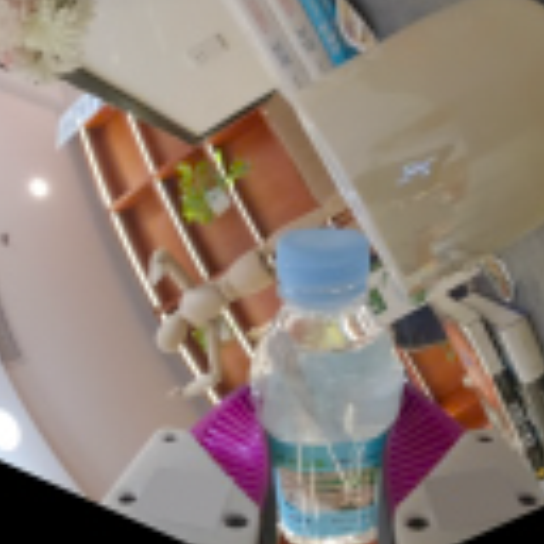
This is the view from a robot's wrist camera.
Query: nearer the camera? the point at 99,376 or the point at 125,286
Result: point at 99,376
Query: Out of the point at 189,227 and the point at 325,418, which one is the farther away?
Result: point at 189,227
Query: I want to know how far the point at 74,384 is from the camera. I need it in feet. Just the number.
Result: 5.5
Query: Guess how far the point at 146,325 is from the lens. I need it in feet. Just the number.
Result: 7.9
